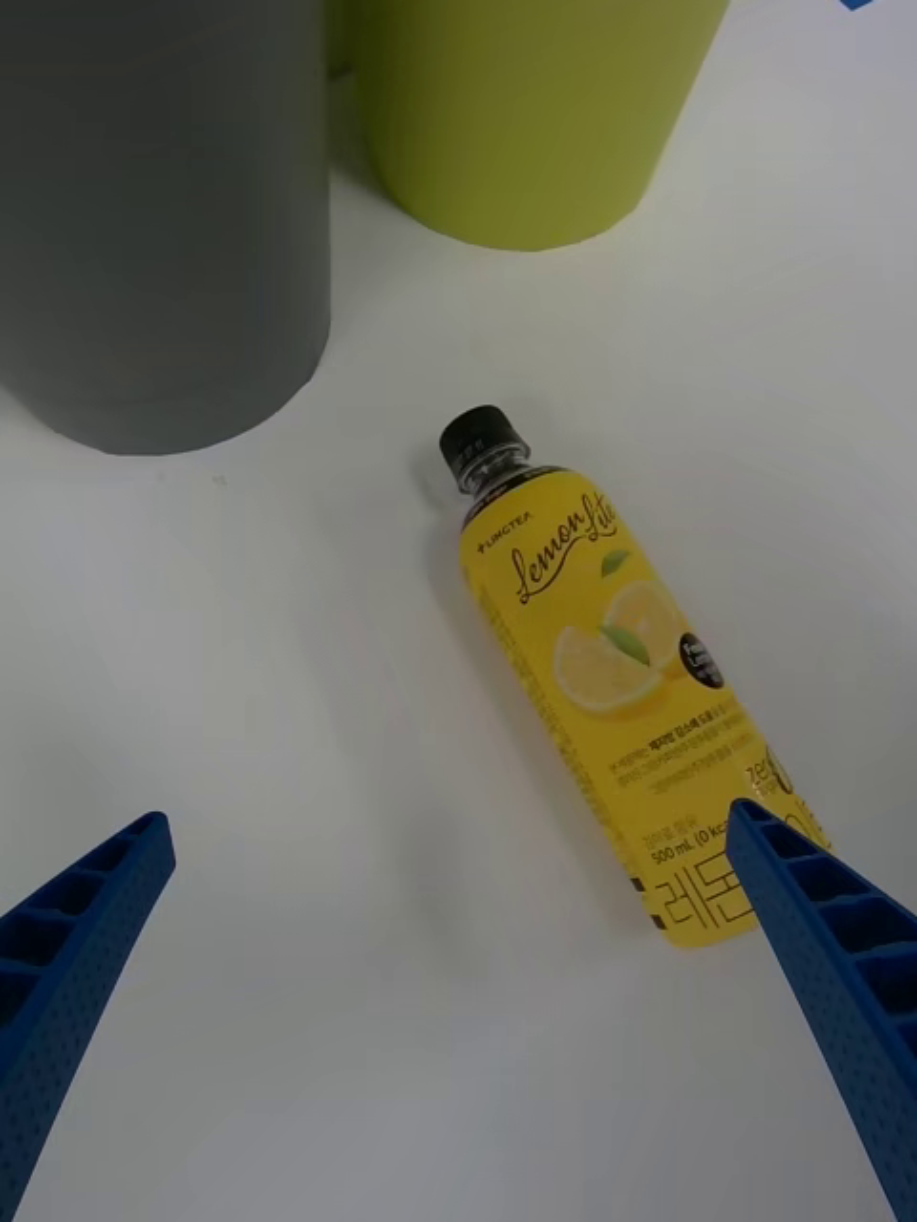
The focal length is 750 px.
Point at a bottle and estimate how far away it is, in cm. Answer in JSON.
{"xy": [644, 722], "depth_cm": 24.0}
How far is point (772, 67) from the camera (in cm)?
44.2
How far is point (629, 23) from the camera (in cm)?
27.7
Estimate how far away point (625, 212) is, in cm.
39.2
